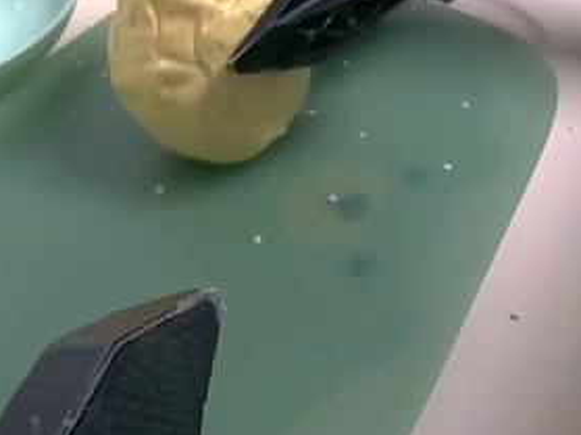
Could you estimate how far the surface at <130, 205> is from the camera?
29.9cm.
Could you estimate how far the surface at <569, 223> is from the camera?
29.4cm.
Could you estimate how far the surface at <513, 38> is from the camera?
38.5cm.
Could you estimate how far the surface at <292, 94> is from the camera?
29.4cm.
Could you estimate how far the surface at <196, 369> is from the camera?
9.5cm.
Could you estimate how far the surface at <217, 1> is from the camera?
26.9cm.
